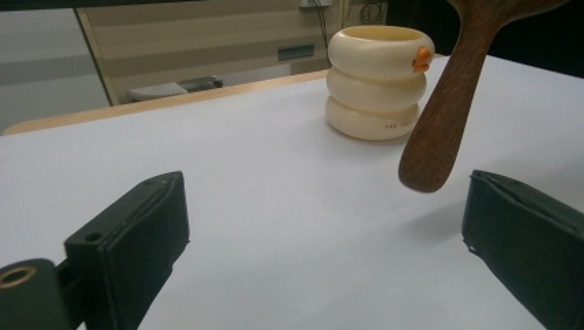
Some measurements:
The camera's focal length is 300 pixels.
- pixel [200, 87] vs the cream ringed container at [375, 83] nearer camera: The cream ringed container at [375, 83].
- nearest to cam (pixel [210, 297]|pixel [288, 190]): Pixel [210, 297].
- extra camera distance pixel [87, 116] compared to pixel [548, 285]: 354 mm.
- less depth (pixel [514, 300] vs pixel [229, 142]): Pixel [514, 300].
